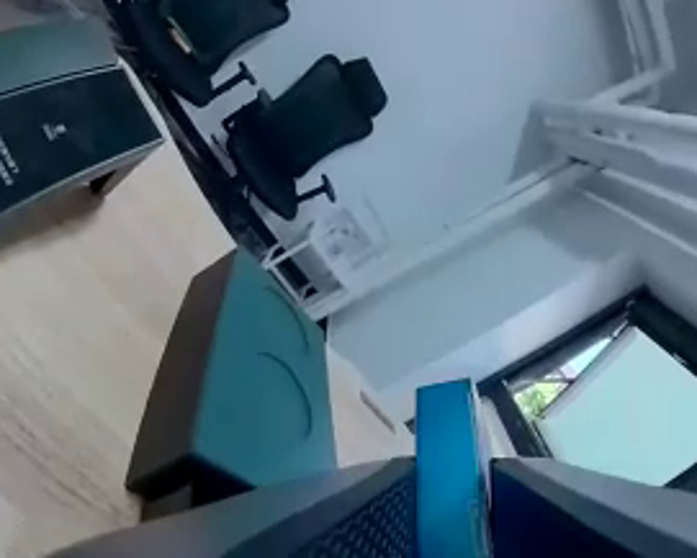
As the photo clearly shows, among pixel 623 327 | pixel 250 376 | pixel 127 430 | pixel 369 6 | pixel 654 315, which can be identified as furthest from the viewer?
pixel 369 6

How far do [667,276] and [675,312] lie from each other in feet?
0.73

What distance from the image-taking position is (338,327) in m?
2.53

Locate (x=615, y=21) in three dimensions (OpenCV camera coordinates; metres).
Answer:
(1.705, -1.805, 1.918)

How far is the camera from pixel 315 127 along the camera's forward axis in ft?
7.08

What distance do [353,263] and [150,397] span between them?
88.55 inches

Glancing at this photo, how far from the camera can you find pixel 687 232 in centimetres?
127.5

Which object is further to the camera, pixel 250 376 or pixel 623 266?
pixel 623 266

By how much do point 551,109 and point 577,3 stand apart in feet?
2.61

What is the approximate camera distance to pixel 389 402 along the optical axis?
1806mm

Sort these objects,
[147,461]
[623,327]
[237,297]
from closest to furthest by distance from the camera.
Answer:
1. [147,461]
2. [237,297]
3. [623,327]

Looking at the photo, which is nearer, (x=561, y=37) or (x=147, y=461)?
(x=147, y=461)

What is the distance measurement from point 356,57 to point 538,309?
67.86 inches

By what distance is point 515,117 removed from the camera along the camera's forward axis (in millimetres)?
2252

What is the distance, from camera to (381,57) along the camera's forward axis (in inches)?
82.48

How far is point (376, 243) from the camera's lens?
252.4cm

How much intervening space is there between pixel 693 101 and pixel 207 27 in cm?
299.2

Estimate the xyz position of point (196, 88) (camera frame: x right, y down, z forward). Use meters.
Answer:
(-0.692, -0.814, 1.633)

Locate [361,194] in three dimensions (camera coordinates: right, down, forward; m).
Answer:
(0.071, -0.540, 2.470)

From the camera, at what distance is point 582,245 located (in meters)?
1.70

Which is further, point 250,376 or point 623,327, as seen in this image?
point 623,327

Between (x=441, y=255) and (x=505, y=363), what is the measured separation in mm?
859

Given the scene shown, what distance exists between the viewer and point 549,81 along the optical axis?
213.8 cm
